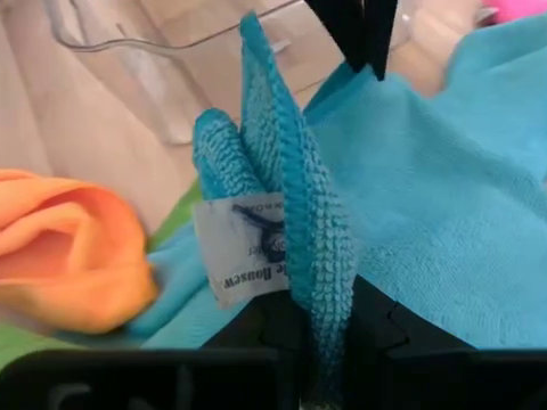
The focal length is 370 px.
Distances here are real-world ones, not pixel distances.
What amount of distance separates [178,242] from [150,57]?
208mm

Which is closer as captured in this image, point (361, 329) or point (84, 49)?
point (361, 329)

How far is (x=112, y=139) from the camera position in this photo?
30.5 centimetres

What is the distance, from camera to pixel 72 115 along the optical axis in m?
0.33

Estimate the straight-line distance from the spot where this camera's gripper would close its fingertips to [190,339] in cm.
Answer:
8.9

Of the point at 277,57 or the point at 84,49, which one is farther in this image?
the point at 84,49

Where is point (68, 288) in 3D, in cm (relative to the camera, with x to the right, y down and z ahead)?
(-11.3, 4.7, 20.5)

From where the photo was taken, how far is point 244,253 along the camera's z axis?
9.0 centimetres

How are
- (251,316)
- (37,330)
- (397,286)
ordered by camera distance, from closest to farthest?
(251,316) → (397,286) → (37,330)

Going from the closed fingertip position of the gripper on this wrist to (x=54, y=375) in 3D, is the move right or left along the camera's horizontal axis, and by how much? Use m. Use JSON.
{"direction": "left", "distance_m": 0.034}

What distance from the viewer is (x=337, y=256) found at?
0.249 ft

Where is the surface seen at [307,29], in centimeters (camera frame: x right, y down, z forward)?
(2.9, -15.3, 32.0)

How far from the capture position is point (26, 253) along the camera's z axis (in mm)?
249

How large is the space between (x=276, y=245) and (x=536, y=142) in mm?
214

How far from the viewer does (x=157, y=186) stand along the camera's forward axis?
0.28m

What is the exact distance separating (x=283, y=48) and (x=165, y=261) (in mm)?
207

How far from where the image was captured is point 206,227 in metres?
0.09

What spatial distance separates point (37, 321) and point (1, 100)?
244 millimetres

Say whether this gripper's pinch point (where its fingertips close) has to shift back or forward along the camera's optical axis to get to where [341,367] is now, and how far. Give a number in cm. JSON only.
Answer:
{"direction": "back", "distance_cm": 3.0}

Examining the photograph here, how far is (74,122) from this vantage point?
32.3cm

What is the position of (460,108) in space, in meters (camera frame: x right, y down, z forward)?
(0.123, -0.063, 0.239)

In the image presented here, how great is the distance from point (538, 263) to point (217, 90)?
253mm

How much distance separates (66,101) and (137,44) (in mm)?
85

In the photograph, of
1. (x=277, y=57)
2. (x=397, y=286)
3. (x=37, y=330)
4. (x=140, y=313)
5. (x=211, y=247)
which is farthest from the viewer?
(x=277, y=57)

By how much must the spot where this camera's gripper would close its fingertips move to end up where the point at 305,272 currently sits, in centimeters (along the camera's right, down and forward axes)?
(-0.6, -0.5, -3.2)

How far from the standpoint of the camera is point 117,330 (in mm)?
208

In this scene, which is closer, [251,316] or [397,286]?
[251,316]
